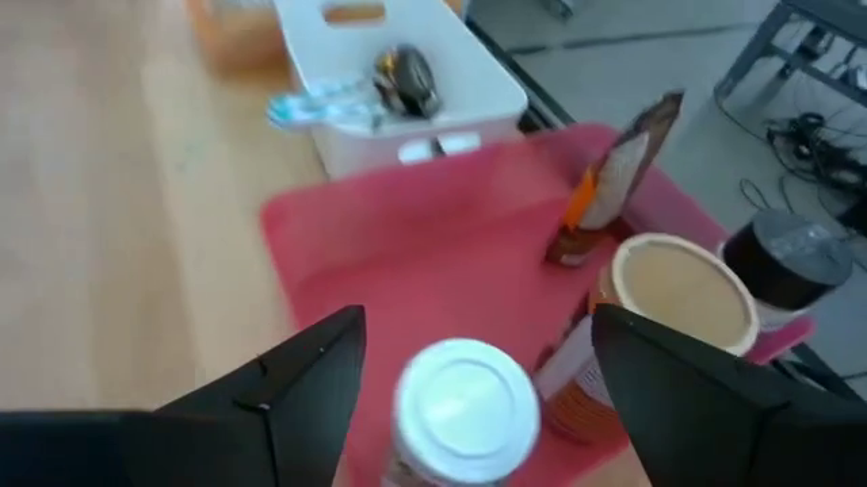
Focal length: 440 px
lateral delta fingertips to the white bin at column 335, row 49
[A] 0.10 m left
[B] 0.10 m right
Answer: A
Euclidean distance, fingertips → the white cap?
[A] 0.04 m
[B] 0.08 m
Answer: A
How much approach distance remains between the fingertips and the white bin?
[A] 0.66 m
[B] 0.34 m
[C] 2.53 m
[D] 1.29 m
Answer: B
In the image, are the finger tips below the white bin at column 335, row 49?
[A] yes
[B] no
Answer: A
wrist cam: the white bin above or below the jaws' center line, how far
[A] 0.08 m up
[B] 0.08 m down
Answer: A
